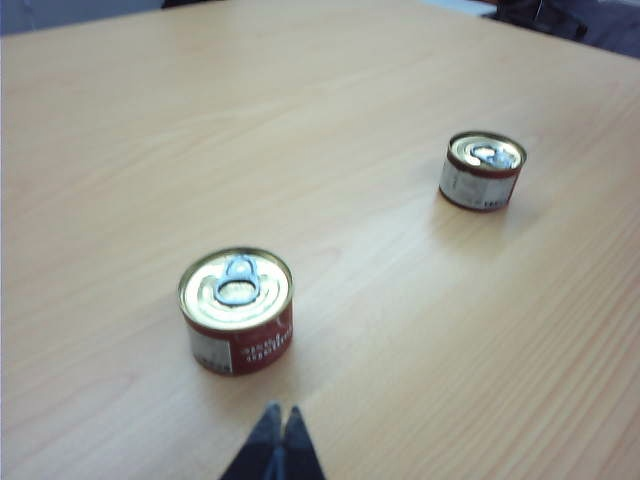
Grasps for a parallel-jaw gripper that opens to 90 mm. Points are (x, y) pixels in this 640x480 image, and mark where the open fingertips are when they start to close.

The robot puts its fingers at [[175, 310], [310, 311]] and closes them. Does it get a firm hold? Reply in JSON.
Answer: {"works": true}

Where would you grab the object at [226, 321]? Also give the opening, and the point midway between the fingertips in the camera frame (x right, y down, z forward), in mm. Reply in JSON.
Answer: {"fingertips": [[164, 336], [313, 310]], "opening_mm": 76, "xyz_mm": [-45, 42, 235]}

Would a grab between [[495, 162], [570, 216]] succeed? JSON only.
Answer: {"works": false, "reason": "slips"}

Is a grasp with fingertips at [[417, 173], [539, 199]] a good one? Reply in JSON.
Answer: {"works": true}

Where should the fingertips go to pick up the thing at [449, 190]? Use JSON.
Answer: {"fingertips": [[427, 172], [529, 195]]}

